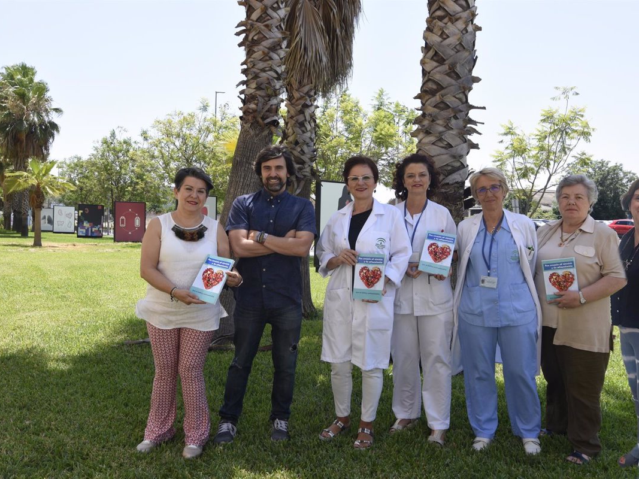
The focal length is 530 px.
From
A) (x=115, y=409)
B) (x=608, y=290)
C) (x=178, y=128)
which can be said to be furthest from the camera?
(x=178, y=128)

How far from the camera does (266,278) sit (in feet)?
12.9

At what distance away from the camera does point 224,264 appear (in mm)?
3558

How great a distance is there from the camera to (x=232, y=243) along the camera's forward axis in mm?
3916

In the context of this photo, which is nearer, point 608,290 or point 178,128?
point 608,290

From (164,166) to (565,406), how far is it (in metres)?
35.3

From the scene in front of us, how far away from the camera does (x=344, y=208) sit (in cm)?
417

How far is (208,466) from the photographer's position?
11.9 feet

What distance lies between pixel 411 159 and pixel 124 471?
9.96ft

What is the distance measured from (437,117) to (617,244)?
2.56m

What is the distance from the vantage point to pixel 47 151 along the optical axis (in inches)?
1546

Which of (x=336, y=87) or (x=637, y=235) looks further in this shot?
(x=336, y=87)

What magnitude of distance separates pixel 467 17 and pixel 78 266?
1560 centimetres

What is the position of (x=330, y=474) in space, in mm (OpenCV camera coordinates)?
(75, 1550, 3515)

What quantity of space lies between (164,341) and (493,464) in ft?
8.00

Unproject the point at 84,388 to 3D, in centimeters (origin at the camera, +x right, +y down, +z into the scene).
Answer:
(-234, 148, 533)

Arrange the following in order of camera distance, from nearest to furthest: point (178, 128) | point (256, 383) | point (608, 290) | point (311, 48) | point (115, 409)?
point (608, 290) → point (115, 409) → point (256, 383) → point (311, 48) → point (178, 128)

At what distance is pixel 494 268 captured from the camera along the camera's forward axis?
385cm

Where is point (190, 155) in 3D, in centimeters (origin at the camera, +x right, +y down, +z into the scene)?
(-861, -559, 3573)

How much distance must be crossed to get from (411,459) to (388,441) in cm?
29

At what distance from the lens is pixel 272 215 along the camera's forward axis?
4.01 m

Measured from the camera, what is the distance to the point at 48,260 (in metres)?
19.3

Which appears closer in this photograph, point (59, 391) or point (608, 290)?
point (608, 290)
